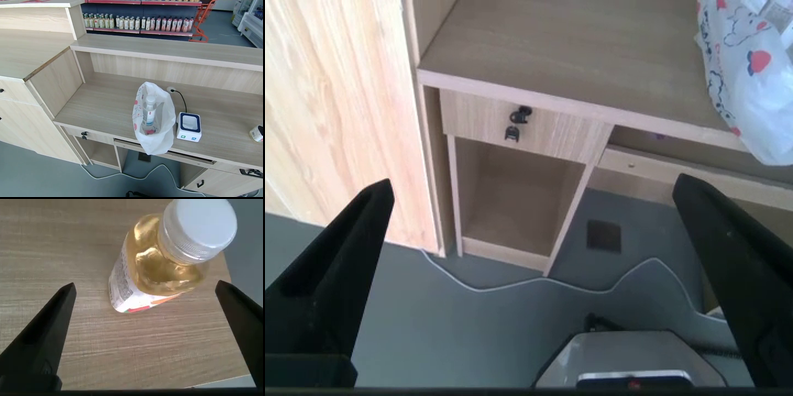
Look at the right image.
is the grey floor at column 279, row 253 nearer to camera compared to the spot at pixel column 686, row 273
Yes
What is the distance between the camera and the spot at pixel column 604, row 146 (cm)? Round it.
Roughly 64 centimeters
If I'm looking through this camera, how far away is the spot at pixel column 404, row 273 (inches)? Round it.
Roughly 42 inches
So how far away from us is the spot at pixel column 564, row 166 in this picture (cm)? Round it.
Roughly 123 centimeters
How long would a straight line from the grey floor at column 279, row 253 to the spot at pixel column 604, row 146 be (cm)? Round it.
Roughly 103 centimeters
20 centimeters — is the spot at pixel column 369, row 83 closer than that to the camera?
No
